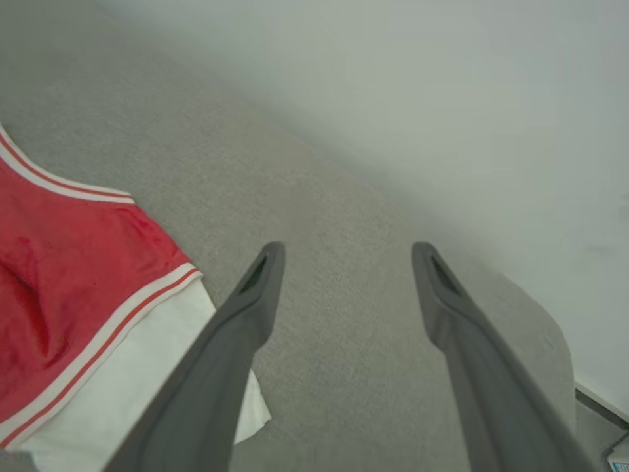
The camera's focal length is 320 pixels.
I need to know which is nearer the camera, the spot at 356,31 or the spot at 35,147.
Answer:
The spot at 35,147.
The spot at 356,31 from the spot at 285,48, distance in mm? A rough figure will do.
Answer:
126 millimeters.
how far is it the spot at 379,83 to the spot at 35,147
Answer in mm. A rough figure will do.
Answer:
409 millimeters.
